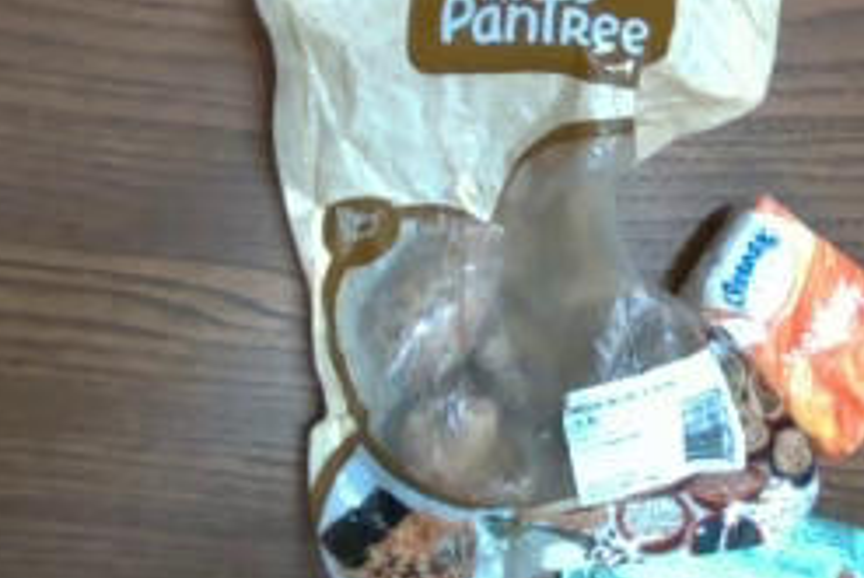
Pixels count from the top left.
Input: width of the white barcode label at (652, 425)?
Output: 3.1 cm wide.
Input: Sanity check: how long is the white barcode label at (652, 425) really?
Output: 4.7 cm, roughly.
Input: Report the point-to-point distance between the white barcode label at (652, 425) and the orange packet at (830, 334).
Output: Approximately 7.7 cm.
